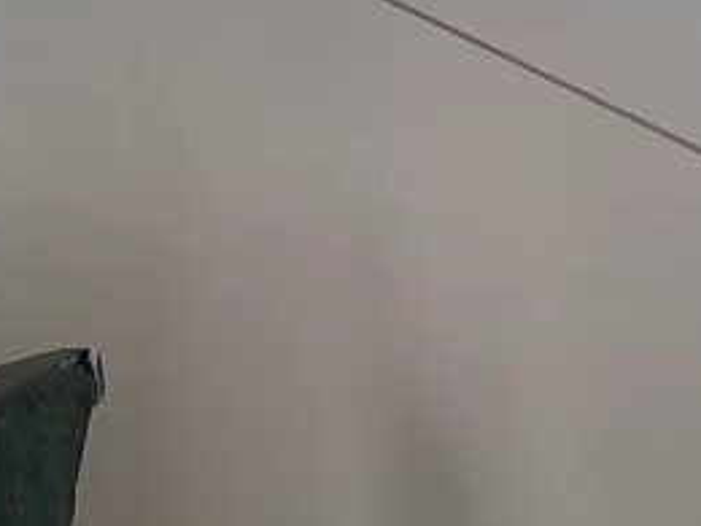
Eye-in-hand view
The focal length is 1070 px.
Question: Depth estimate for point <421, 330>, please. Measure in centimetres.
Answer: about 22.4 cm

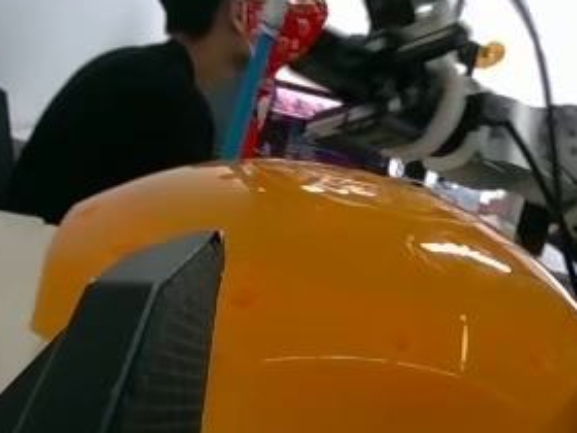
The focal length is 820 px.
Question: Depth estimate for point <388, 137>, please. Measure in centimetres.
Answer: about 46.0 cm

